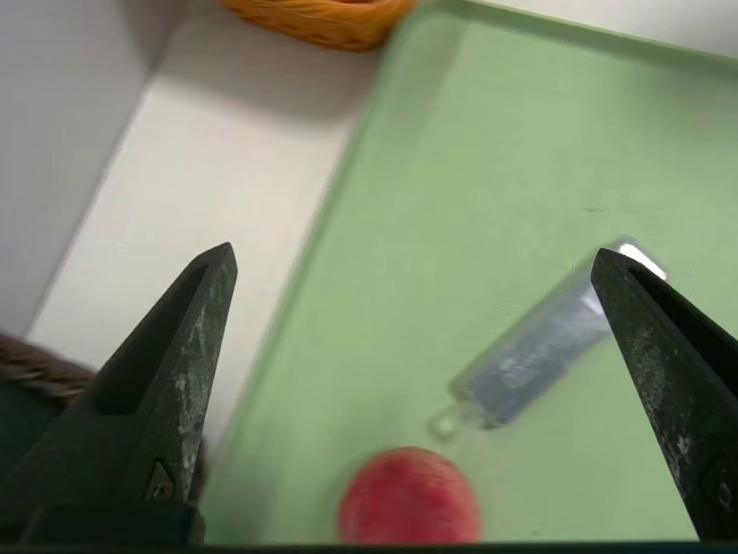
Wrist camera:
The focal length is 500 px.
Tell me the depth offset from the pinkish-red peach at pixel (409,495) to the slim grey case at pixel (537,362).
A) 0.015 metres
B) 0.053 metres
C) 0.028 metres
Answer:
B)
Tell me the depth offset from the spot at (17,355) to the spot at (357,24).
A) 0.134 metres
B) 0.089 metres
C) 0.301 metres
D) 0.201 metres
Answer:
B)
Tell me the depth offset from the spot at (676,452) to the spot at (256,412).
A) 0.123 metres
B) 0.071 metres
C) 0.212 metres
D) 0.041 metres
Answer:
C)
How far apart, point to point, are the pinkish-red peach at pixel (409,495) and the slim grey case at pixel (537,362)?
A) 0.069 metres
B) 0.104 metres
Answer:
B)
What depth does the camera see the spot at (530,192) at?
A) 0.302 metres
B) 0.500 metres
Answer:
A)
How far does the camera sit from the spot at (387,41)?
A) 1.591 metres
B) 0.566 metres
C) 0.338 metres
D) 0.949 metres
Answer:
C)
